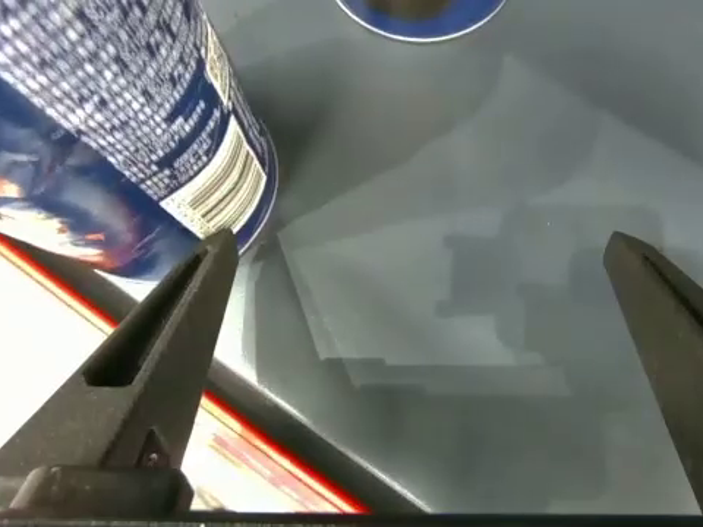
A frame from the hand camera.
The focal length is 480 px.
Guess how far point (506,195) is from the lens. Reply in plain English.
In this image, the depth of point (506,195) is roughly 14.0 centimeters.
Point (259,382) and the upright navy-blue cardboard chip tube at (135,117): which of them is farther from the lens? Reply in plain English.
Checking point (259,382) against the upright navy-blue cardboard chip tube at (135,117), the farther from the camera turns out to be point (259,382).
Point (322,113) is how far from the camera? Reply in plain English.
Along the camera's viewing axis, point (322,113) is 14.8 centimeters out.
